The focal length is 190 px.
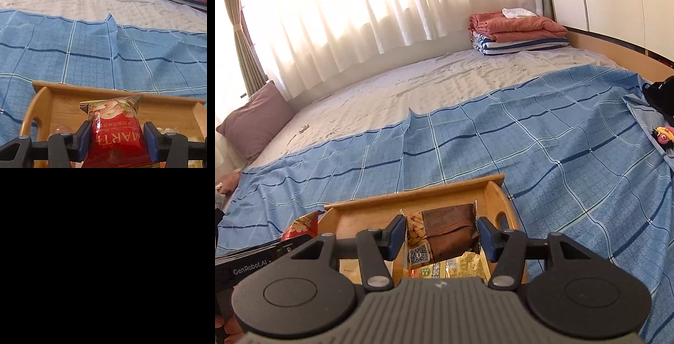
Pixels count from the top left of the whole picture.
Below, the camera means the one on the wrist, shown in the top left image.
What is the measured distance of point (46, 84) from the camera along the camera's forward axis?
33.5cm

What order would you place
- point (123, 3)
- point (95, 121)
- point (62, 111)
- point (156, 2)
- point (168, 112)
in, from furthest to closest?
point (156, 2) → point (123, 3) → point (168, 112) → point (62, 111) → point (95, 121)

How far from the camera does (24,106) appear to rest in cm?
31.2

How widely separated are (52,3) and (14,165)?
2.448ft

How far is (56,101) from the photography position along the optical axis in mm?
334

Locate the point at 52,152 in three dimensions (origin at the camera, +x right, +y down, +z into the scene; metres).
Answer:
(-0.024, 0.032, 0.083)

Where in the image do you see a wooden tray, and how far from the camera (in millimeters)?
(44, 97), 313 millimeters

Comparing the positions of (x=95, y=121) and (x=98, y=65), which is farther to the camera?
(x=98, y=65)

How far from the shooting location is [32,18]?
56.5cm

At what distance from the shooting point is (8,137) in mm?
257

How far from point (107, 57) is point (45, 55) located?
15.3 cm

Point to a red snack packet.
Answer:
(118, 138)

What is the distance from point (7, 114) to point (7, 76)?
10.6 centimetres

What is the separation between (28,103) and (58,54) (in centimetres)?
16.2

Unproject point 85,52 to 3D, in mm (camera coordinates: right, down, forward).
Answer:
(-46, -76, 464)

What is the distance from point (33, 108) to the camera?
0.276m

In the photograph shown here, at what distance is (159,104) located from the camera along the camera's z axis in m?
0.380

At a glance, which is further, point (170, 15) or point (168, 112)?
point (170, 15)

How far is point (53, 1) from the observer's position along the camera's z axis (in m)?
0.725
